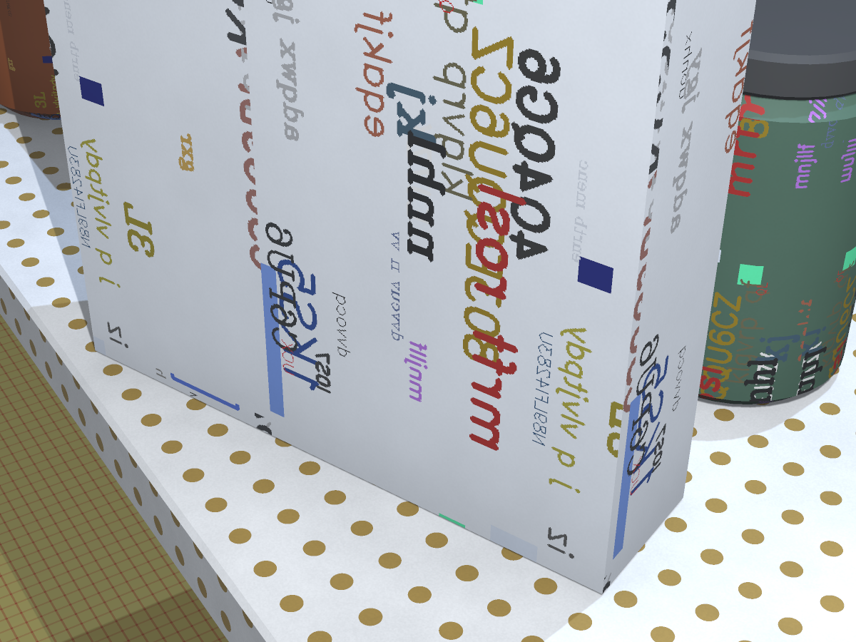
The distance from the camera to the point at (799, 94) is 446mm.
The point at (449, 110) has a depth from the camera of 385mm.
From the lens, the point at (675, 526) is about 465mm away.
